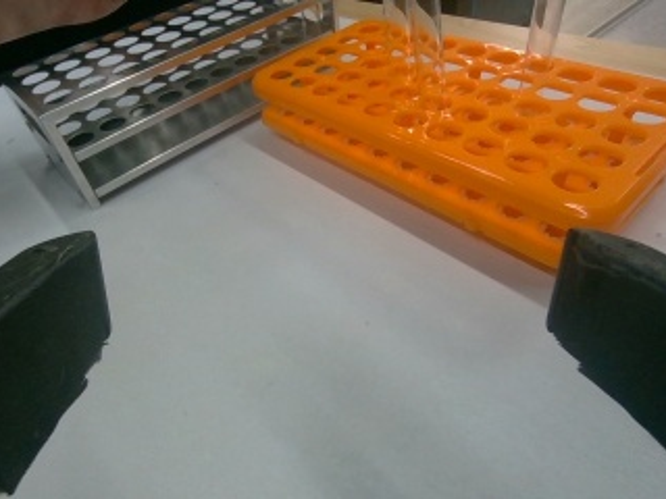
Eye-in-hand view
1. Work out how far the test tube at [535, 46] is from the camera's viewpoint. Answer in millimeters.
Roughly 261 mm.
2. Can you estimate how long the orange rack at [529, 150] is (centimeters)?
Estimated 22.3 cm.
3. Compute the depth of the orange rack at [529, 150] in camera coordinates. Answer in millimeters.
Estimated at 213 mm.
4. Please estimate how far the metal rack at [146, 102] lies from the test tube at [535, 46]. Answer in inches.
About 10.0 in.
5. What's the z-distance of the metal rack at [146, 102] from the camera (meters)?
The depth is 0.324 m.
